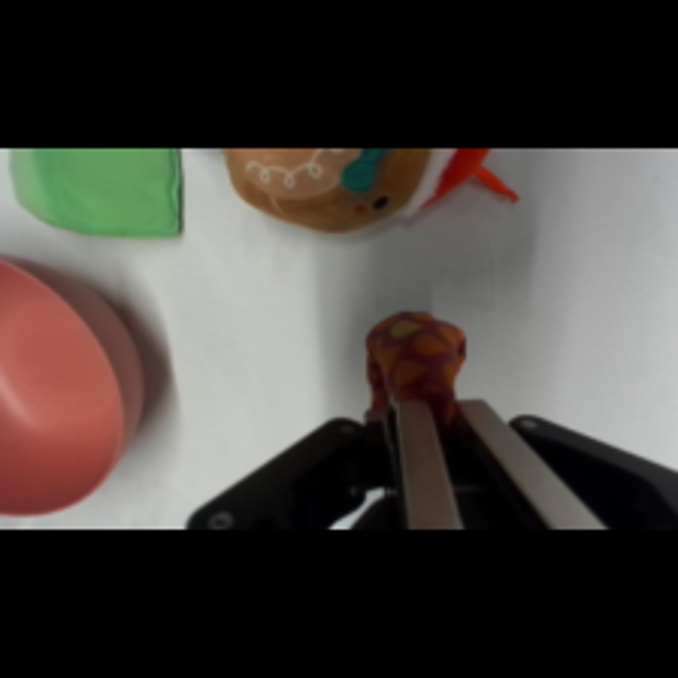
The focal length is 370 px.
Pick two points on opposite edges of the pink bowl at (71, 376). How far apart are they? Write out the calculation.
True span ≈ 14.3 cm
Edge pixels: (71, 279), (71, 503)
Span in the image = 503 − 279 = 224 px
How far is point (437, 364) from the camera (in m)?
0.124
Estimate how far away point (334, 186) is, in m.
0.161
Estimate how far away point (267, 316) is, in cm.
25.1
